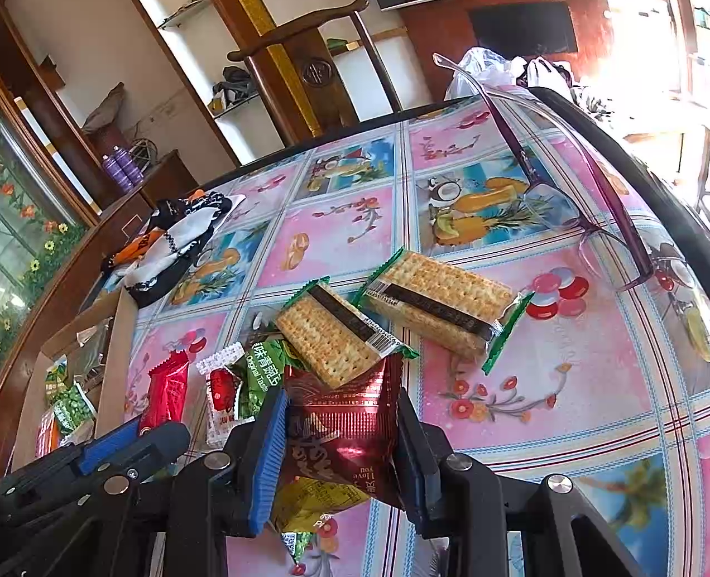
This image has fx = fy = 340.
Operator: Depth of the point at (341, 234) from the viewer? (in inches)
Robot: 12.7in
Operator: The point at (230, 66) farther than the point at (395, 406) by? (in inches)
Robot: 43.2in
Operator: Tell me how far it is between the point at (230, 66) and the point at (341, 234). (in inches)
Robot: 54.3in
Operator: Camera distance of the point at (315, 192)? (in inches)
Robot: 15.9in
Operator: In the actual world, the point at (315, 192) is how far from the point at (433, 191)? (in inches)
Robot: 6.0in
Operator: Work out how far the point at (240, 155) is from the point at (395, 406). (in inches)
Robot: 61.0in
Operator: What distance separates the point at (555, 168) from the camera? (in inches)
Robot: 10.1in
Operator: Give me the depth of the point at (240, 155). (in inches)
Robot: 55.5in
